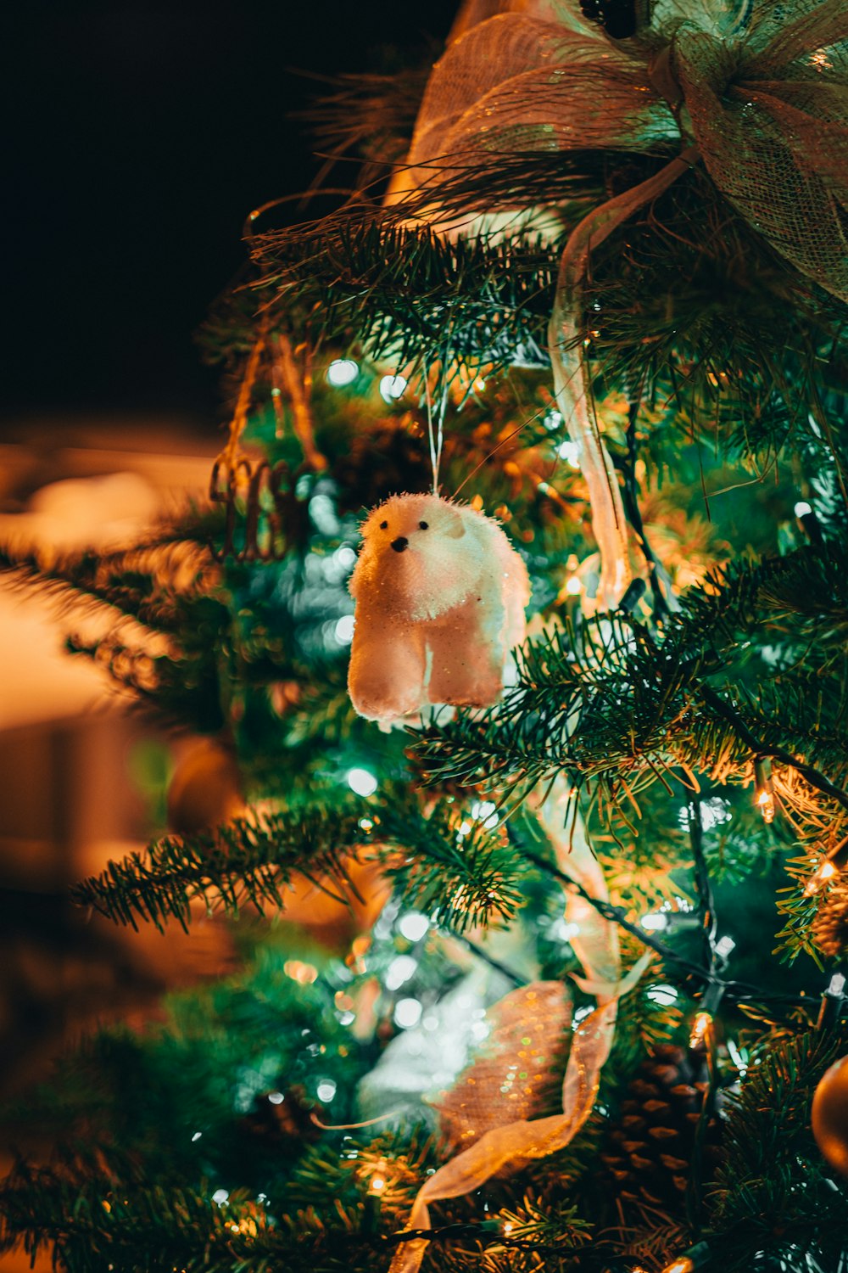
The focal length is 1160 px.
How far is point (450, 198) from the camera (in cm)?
43.2
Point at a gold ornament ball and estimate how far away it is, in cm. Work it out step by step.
Location: (203, 789)
Opposite edges: (188, 834), (220, 745)
Apparent span = sqrt((220 - 188)^2 + (834 - 745)^2) = 95 px
Real span ≈ 5.3 cm
Distance from the camera = focal length * real span / apparent span = 1160 * 5.3 / 95 = 64.7 cm
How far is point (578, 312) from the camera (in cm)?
41.4
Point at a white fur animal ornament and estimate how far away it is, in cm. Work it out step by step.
Location: (433, 608)
Opposite edges: (409, 715), (449, 503)
Apparent span = sqrt((449 - 409)^2 + (715 - 503)^2) = 216 px
Real span ≈ 8.2 cm
Distance from the camera = focal length * real span / apparent span = 1160 * 8.2 / 216 = 44.0 cm
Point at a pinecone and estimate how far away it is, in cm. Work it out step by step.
Location: (661, 1129)
Opposite edges: (644, 1203), (682, 1048)
Apparent span = sqrt((682 - 644)^2 + (1203 - 1048)^2) = 160 px
Real span ≈ 6.5 cm
Distance from the camera = focal length * real span / apparent span = 1160 * 6.5 / 160 = 47.1 cm
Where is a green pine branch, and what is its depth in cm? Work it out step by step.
Location: (317, 855)
Opposite edges: (73, 890), (515, 855)
Apparent span = sqrt((515 - 73)^2 + (890 - 855)^2) = 443 px
Real span ≈ 19.1 cm
Distance from the camera = focal length * real span / apparent span = 1160 * 19.1 / 443 = 50.0 cm
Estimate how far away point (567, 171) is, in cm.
44.0
